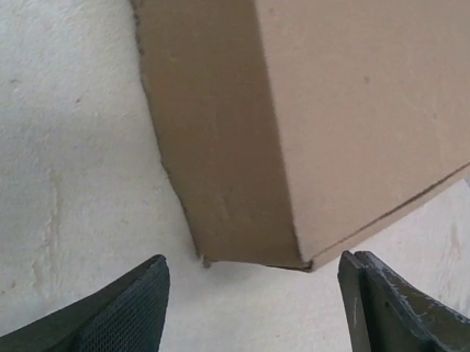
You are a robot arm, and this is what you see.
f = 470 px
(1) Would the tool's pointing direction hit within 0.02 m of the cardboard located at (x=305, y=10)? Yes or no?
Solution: No
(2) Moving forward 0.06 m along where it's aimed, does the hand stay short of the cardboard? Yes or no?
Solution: Yes
